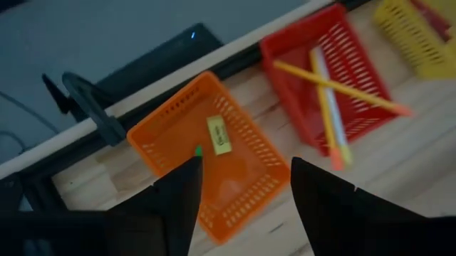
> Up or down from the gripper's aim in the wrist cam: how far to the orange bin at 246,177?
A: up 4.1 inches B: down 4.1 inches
B
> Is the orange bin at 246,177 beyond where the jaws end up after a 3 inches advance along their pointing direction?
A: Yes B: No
A
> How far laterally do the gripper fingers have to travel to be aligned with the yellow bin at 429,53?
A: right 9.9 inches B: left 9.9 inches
A
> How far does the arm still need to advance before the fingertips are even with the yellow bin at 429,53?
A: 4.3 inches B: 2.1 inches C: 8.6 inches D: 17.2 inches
C
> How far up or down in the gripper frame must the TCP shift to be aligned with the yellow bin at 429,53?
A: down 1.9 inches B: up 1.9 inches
B
